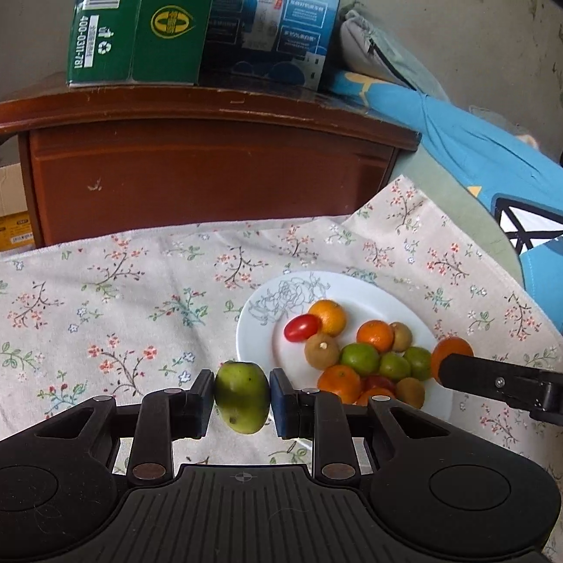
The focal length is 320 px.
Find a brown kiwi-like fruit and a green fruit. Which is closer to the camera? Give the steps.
Brown kiwi-like fruit: at (321, 351), depth ≈ 23.2 cm
Green fruit: at (242, 389), depth ≈ 13.7 cm
Comparison: 13.7 < 23.2
Closer to the camera: green fruit
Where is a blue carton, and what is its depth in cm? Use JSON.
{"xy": [273, 40], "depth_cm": 39.0}
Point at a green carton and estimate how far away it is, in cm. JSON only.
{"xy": [119, 40], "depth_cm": 17.8}
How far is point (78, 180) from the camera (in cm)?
25.8
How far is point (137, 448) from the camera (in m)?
0.069
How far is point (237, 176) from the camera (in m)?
0.322
